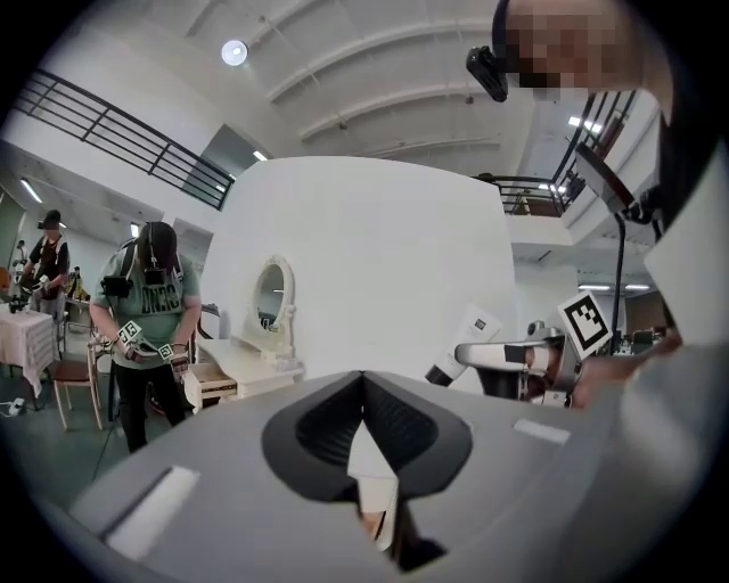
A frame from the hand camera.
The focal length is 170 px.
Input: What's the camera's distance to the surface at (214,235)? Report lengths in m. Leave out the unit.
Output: 2.49
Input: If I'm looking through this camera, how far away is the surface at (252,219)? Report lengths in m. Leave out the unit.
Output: 1.92
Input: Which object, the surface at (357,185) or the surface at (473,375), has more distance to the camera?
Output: surface at (357,185)
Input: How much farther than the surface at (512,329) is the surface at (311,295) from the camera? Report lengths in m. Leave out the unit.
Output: 0.53
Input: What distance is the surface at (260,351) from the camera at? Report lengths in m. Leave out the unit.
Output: 1.14
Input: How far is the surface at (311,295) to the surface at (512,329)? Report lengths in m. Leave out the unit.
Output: 1.28
